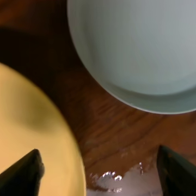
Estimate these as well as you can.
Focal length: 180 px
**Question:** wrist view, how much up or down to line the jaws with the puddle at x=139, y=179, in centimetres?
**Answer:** 8.5 cm down

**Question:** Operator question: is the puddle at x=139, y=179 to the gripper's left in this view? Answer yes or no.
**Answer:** no

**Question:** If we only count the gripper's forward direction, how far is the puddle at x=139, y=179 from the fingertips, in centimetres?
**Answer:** 6.1 cm

